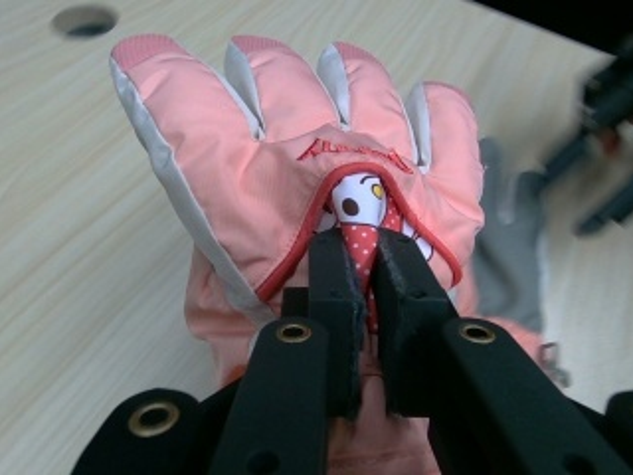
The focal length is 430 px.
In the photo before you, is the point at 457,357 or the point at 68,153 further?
the point at 68,153

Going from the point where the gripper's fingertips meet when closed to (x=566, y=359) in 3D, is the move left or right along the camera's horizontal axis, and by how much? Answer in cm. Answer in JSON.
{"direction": "right", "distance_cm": 12.7}

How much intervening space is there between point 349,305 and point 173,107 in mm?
72

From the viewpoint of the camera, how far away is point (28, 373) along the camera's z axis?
0.203 metres

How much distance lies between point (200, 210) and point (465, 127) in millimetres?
111

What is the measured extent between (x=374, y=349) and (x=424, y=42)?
0.365 meters

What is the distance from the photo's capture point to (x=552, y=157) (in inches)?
9.28

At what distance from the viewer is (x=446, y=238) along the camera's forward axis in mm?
138

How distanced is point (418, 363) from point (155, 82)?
0.096 meters

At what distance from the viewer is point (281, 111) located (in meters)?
0.133

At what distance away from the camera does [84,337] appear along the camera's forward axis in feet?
0.703

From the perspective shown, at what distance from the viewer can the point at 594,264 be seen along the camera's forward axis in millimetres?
272

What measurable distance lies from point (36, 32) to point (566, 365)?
1.434 ft

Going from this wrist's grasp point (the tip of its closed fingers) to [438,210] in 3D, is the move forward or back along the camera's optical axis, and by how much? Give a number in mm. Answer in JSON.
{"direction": "forward", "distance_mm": 26}

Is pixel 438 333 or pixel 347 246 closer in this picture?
pixel 438 333

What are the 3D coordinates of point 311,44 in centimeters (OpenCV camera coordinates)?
(-0.4, -16.5, 36.7)

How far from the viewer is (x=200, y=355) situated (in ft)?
0.707

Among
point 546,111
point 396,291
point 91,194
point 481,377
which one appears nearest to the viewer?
point 481,377

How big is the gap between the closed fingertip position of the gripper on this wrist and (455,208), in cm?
5.5

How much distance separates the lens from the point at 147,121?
0.364ft

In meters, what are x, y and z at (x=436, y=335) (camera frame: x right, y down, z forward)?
(0.021, 0.017, 0.075)

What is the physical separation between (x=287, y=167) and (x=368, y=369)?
5.6 centimetres

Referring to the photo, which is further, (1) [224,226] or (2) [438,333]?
(1) [224,226]

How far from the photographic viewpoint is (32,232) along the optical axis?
0.797 feet

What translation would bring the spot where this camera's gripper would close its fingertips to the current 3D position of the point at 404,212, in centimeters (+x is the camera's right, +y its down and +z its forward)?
(1.4, -1.4, 0.7)

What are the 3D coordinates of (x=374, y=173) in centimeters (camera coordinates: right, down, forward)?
(1.6, -1.7, 11.6)

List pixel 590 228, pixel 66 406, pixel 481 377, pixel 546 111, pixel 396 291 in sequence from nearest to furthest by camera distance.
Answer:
pixel 481 377 → pixel 396 291 → pixel 66 406 → pixel 590 228 → pixel 546 111
